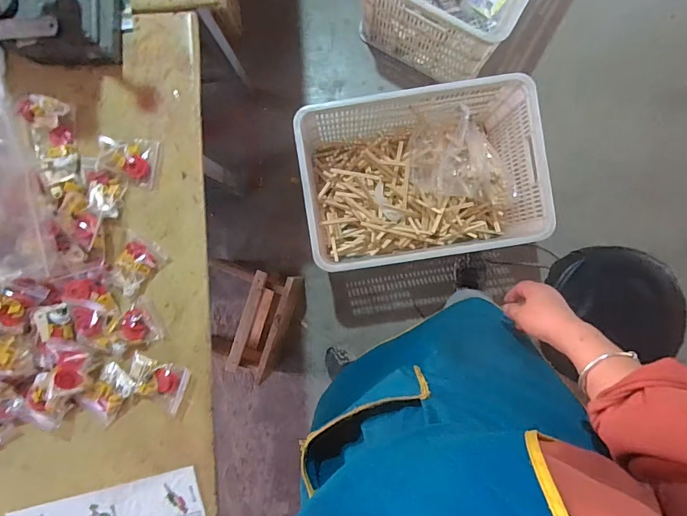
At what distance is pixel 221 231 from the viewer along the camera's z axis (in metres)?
1.43

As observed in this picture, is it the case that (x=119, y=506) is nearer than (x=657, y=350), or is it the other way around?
(x=119, y=506)

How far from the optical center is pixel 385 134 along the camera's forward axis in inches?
49.91

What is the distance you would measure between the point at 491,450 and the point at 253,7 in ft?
5.60

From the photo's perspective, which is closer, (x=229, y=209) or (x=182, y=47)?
(x=182, y=47)

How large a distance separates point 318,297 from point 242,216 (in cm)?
38.3

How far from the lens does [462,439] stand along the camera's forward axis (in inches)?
11.02

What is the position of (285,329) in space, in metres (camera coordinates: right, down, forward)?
(-0.196, 0.244, 1.411)

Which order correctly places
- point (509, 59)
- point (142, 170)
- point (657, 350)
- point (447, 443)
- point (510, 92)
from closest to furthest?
1. point (447, 443)
2. point (142, 170)
3. point (657, 350)
4. point (510, 92)
5. point (509, 59)

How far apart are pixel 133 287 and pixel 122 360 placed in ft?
0.36

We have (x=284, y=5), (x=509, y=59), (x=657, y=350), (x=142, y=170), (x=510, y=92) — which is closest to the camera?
(x=142, y=170)

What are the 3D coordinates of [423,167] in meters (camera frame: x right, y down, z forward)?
(0.233, -0.264, 1.217)

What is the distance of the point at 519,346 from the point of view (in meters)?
0.58

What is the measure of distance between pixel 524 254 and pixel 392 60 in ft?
2.52

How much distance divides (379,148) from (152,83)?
758 millimetres

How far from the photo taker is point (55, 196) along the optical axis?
611 millimetres

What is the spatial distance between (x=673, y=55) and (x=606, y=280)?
123.0 centimetres

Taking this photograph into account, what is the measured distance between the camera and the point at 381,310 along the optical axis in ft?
4.62

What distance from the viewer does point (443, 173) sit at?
1217mm

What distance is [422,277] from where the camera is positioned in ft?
4.55

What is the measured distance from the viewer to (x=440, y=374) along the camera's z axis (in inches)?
20.25

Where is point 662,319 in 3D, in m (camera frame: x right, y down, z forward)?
(0.683, 0.131, 0.889)

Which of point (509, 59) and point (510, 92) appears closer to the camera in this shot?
point (510, 92)
